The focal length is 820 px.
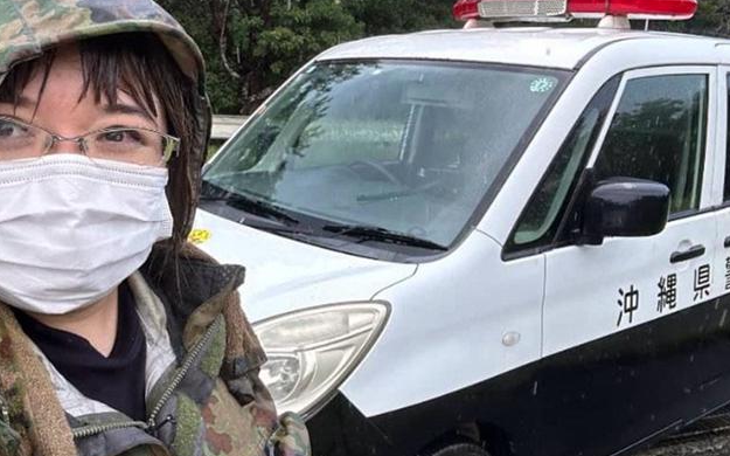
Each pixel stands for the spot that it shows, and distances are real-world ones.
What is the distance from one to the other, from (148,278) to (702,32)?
17.3 m

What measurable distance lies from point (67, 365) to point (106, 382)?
0.23 ft

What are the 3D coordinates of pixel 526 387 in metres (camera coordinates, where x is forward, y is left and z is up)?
(2.67, -0.51, -0.51)

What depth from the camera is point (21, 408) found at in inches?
39.4

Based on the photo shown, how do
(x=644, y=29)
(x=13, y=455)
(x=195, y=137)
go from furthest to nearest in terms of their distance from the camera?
(x=644, y=29), (x=195, y=137), (x=13, y=455)

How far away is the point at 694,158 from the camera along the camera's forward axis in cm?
345

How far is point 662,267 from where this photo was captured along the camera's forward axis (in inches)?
125

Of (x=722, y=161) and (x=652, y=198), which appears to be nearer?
(x=652, y=198)

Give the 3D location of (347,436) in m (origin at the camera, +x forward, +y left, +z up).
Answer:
(2.22, 0.05, -0.56)

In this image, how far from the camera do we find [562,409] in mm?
2828

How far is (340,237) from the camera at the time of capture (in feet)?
8.81

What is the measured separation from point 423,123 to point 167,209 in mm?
1865

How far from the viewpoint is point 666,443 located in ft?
13.5

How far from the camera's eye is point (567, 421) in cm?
286

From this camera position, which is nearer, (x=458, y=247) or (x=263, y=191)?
(x=458, y=247)

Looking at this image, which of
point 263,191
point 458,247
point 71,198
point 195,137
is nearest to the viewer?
point 71,198

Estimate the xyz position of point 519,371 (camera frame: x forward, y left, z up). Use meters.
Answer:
(2.63, -0.48, -0.45)

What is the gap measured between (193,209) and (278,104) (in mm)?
2185

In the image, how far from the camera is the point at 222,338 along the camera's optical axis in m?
1.39

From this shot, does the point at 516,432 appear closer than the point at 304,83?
Yes

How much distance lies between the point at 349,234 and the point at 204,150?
1303mm

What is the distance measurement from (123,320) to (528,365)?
5.47 feet

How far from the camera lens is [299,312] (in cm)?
228
